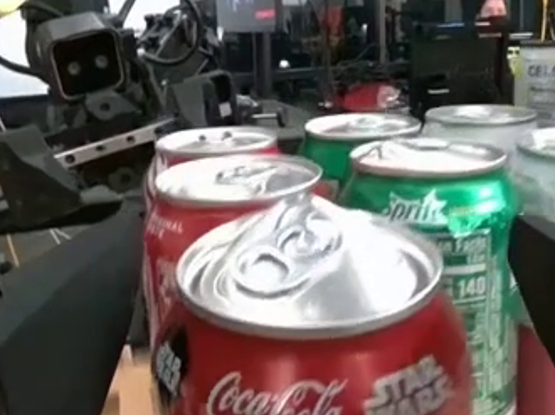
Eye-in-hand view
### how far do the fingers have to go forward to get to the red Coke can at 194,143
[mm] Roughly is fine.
116 mm

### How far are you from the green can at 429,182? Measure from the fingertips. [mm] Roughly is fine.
69 mm

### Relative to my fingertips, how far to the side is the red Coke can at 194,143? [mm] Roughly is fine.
left by 50 mm

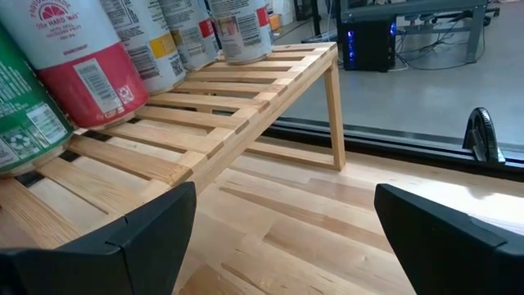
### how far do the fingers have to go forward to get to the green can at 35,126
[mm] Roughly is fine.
79 mm

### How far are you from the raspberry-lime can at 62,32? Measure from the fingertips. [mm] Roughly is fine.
191 mm

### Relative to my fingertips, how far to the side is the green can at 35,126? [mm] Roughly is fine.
left by 171 mm

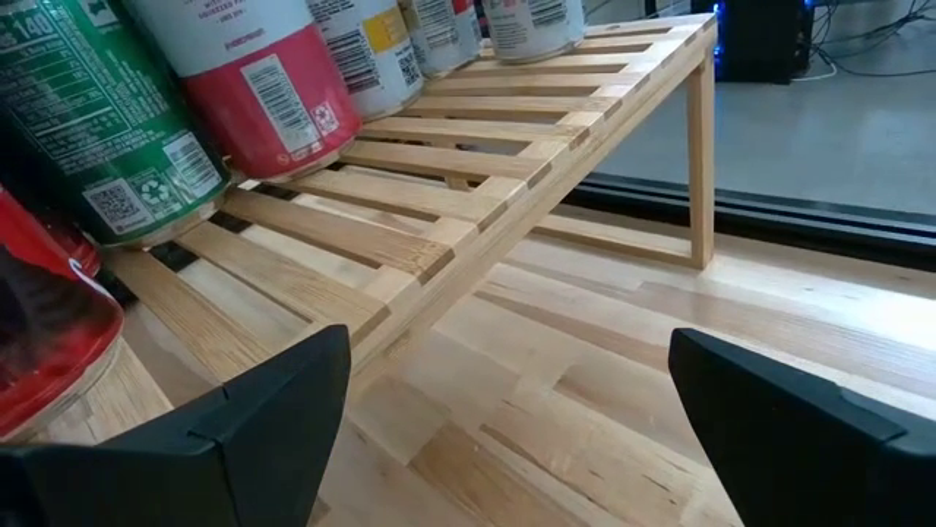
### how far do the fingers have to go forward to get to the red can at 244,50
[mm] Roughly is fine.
112 mm

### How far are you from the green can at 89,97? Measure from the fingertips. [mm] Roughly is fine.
175 mm

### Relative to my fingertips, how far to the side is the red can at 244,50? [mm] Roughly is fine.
left by 105 mm

